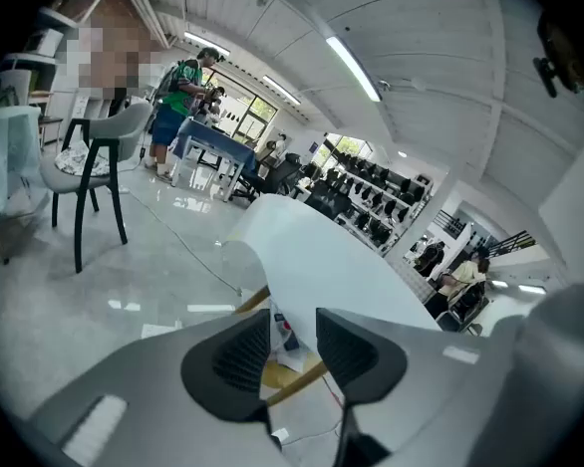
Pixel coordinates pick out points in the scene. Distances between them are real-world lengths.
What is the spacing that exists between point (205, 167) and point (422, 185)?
3910 millimetres

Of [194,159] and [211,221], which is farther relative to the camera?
[194,159]

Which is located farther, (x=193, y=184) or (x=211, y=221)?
(x=193, y=184)

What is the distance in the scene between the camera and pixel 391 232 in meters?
2.076

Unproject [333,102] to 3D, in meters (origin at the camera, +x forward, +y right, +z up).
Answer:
(2.947, 1.000, 3.250)

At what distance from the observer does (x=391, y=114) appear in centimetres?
213.4

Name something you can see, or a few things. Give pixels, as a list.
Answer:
- wooden table leg (298, 382)

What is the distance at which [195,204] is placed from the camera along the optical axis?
1476 millimetres

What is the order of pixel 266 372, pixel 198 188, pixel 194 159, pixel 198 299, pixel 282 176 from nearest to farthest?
pixel 266 372, pixel 198 299, pixel 198 188, pixel 282 176, pixel 194 159

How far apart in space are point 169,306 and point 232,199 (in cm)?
177.9

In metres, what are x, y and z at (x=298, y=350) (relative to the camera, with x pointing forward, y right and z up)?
(0.505, 0.025, -0.465)

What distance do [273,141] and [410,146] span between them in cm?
288.1

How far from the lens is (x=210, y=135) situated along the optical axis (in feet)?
4.476

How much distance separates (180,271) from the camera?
767 mm

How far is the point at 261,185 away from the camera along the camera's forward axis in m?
2.108

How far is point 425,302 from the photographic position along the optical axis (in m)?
1.280

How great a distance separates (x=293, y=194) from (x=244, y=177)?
2.786 ft

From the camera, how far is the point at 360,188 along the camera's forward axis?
8.527ft
